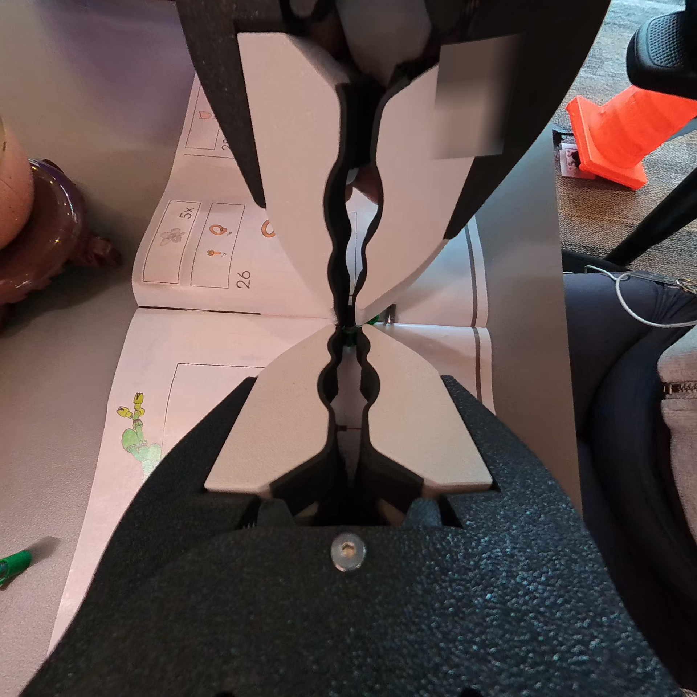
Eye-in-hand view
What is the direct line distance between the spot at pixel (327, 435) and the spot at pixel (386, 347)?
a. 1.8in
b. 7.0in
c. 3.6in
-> a
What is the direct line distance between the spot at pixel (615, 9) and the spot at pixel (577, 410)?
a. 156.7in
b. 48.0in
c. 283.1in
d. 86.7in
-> d
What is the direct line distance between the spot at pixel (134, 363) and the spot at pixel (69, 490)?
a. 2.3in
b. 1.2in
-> a
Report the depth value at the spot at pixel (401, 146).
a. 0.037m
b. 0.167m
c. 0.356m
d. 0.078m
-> d
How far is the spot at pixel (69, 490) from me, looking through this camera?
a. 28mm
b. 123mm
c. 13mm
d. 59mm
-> b
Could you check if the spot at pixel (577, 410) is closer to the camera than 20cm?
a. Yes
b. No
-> b
